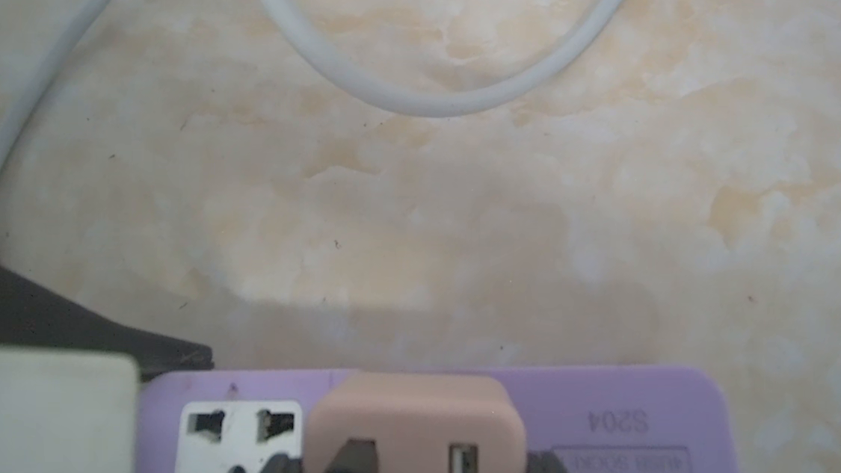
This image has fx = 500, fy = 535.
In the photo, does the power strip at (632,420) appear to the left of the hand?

No

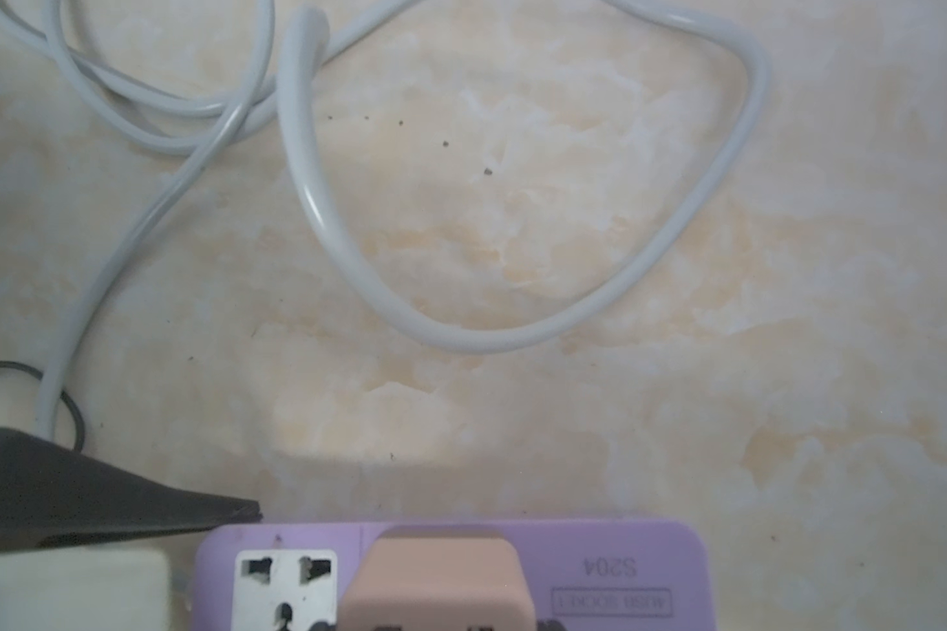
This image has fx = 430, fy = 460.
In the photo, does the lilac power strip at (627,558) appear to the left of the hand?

No

